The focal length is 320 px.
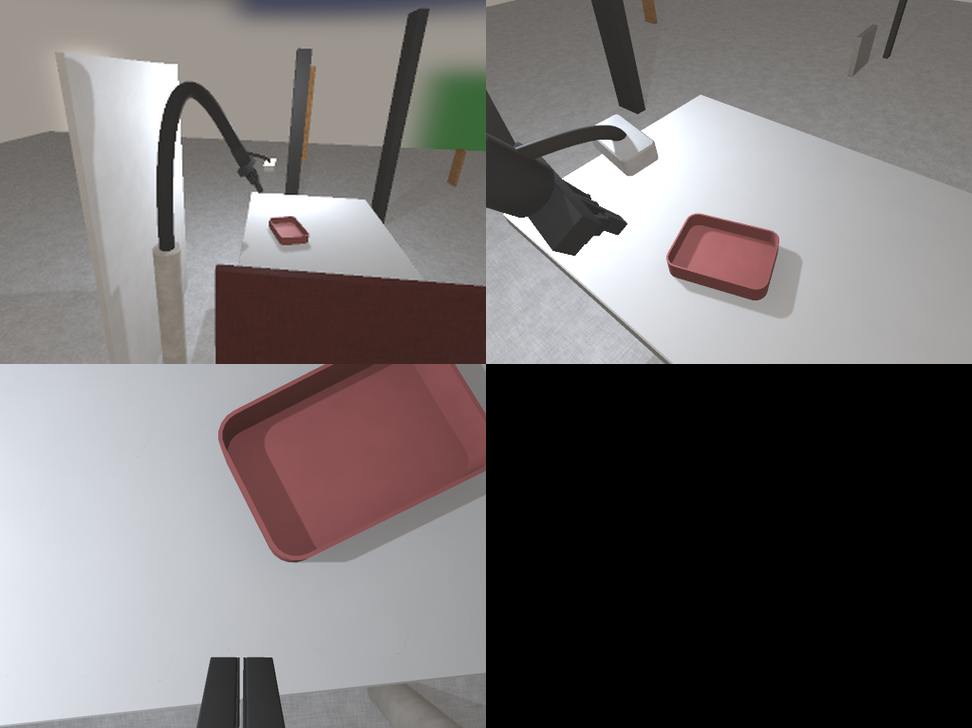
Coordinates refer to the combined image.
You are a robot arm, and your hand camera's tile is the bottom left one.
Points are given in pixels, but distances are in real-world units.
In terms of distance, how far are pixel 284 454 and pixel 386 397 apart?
83mm

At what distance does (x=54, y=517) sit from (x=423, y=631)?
0.28 meters

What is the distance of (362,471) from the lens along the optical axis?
221 mm

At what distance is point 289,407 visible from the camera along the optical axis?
23.0 centimetres

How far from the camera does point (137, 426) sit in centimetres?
24.2

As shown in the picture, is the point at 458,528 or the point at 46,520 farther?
the point at 46,520

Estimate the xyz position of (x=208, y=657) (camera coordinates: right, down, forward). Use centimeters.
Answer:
(-2.4, 7.8, 22.1)

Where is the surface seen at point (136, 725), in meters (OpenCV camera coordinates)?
(-0.275, 0.464, 0.818)

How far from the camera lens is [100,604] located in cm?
23.1

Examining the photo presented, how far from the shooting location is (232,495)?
231 millimetres

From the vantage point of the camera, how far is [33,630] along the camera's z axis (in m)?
0.23

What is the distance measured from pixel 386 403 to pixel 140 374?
0.18m

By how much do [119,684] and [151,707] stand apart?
28mm

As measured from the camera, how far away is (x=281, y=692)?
0.21 meters

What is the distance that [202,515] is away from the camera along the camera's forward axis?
0.23 meters
